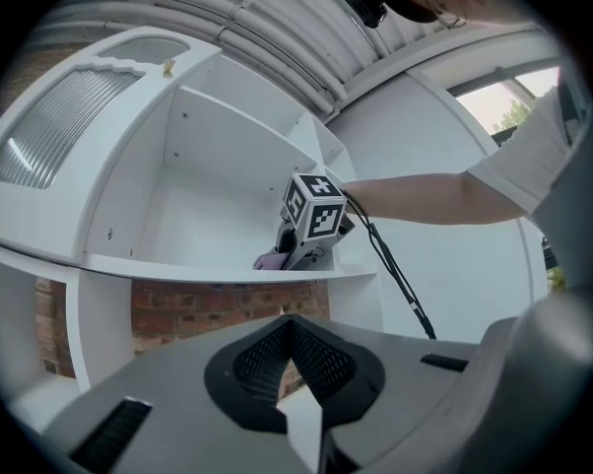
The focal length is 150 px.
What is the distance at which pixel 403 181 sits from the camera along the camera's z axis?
7.92 inches

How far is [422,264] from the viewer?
646 mm

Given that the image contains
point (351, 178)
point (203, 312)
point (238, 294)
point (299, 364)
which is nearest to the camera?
point (299, 364)

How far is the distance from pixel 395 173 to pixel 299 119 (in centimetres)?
66.6

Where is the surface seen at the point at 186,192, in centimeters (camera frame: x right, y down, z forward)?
(-31.4, -12.9, 35.9)

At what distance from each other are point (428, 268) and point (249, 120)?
95.6 cm

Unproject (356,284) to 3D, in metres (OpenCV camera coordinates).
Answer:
(0.246, 0.195, 0.576)

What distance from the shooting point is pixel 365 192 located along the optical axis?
0.235 meters

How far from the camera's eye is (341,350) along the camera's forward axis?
59 mm

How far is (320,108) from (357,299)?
4.554 feet

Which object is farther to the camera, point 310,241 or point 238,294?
point 238,294

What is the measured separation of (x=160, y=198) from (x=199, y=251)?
18.3cm

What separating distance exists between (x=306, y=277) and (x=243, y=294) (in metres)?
0.324

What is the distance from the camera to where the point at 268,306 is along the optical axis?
52.7 centimetres

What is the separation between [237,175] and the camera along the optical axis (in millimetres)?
428

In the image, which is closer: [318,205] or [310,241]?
[318,205]

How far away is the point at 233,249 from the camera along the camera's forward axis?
423mm

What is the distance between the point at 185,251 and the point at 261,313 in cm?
33.8

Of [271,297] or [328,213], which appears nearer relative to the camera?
[328,213]

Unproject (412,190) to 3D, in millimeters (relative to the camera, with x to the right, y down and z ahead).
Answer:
(178, -71, 191)

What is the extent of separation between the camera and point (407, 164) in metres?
0.748

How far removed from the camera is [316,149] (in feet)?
1.466

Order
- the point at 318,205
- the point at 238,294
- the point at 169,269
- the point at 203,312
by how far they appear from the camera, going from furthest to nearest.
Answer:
the point at 238,294 → the point at 203,312 → the point at 318,205 → the point at 169,269
